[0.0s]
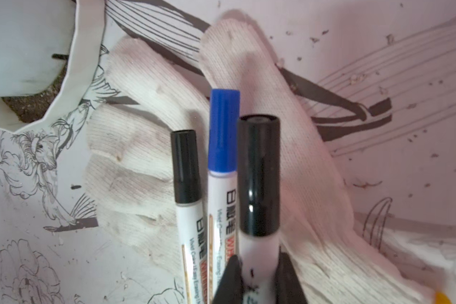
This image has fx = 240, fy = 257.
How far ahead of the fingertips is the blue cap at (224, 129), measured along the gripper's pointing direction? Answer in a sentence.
The axial distance from the jaws to the blue cap at (224, 129) is 32mm.

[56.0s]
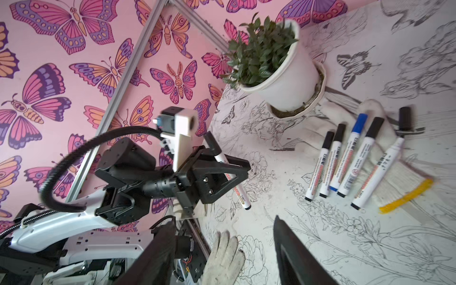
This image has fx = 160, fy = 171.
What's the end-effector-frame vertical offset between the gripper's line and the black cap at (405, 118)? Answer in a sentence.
From the hand camera's perspective, the black cap at (405, 118) is offset from the gripper centerline by 4mm up.

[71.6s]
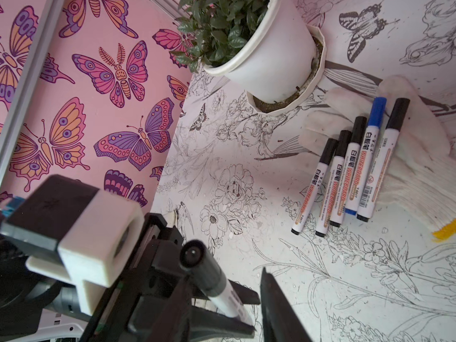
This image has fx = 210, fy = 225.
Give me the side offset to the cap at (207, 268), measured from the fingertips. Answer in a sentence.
The side offset from the fingertips to the cap at (207, 268) works out to 9mm to the left.

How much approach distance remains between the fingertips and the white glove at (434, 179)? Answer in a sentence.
The along-axis distance from the fingertips to the white glove at (434, 179) works out to 124mm.

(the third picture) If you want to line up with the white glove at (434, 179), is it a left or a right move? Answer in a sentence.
For alignment with the white glove at (434, 179), the direction of travel is right.

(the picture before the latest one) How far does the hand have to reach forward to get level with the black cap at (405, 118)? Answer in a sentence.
Along the tool axis, the black cap at (405, 118) sits beyond the tool tip by 178mm.

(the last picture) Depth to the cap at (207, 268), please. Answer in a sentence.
The distance between the camera and the cap at (207, 268) comes out to 93mm.

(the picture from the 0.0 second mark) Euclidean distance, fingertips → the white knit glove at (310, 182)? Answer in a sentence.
The gap from the gripper tips to the white knit glove at (310, 182) is around 41mm.

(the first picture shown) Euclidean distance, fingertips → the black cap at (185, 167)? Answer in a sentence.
Measured at the fingertips, my distance to the black cap at (185, 167) is 57mm.

